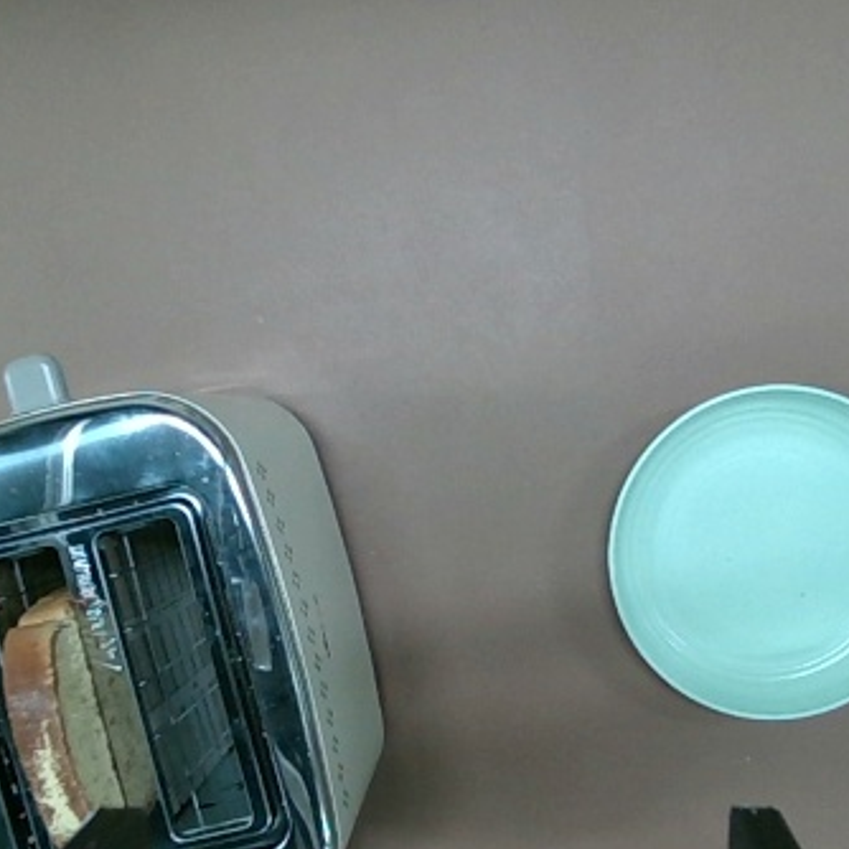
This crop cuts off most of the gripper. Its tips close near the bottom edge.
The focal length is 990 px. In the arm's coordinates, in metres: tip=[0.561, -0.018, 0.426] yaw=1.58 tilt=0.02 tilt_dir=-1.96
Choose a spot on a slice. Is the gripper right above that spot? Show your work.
Slice: pixel (74, 710)
Spot straight below the gripper: (498, 500)
Gap right in the image ~ -0.166 m
Gap up in the image ~ -0.053 m
Image right, in the arm's axes = (cos(yaw), sin(yaw)) = (cos(1.58), sin(1.58)) = (-0.009, 1.000)
Image up, in the arm's axes = (-sin(yaw), cos(yaw)) = (-1.000, -0.009)
Move = gap right * image right + gap up * image up = -0.166 * (-0.009, 1.000) + (-0.053) * (-1.000, -0.009) = (0.054, -0.166) m
New position = tip + move = (0.561, -0.018) + (0.054, -0.166) = (0.615, -0.184) m
Distance to move = sqrt(0.054**2 + (-0.166)**2) = 0.175 m
Lined up (within 0.02 m)? 0.175 >= 0.02, so no
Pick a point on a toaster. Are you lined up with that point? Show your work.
Toaster: pixel (181, 519)
Spot straight below the gripper: (498, 500)
Gap right in the image ~ -0.130 m
Gap up in the image ~ 0.018 m
Image right, in the arm's axes = (cos(yaw), sin(yaw)) = (cos(1.58), sin(1.58)) = (-0.009, 1.000)
Image up, in the arm's axes = (-sin(yaw), cos(yaw)) = (-1.000, -0.009)
Move = gap right * image right + gap up * image up = -0.130 * (-0.009, 1.000) + 0.018 * (-1.000, -0.009) = (-0.017, -0.130) m
New position = tip + move = (0.561, -0.018) + (-0.017, -0.130) = (0.544, -0.148) m
Distance to move = sqrt((-0.017)**2 + (-0.130)**2) = 0.131 m
Lined up (within 0.02 m)? 0.131 >= 0.02, so no
